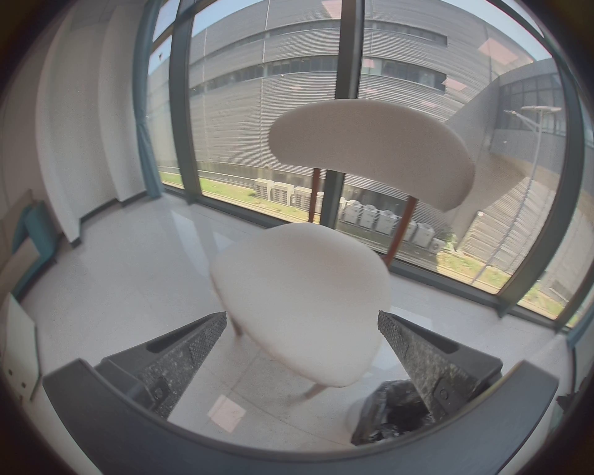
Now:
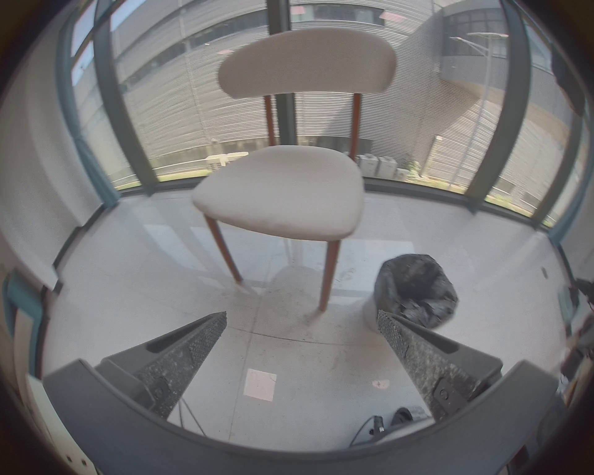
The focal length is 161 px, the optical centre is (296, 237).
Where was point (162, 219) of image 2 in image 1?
[192, 237]
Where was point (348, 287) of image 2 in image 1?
hidden
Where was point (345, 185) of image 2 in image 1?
[368, 320]
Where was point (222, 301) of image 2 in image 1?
[216, 348]
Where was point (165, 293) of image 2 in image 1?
[167, 314]
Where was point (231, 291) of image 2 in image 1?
[228, 342]
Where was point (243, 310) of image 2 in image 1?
[232, 366]
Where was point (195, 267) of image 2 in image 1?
[204, 302]
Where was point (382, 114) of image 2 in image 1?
hidden
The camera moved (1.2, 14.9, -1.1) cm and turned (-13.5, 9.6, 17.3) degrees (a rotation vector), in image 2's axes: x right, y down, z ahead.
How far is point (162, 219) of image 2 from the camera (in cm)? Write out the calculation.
In image 1: (192, 237)
Lens distortion: too large to triangulate
Depth by eye ≈ 93.0 cm
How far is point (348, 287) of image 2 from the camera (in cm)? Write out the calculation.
In image 1: hidden, so can't triangulate
Depth by eye ≈ 62.0 cm
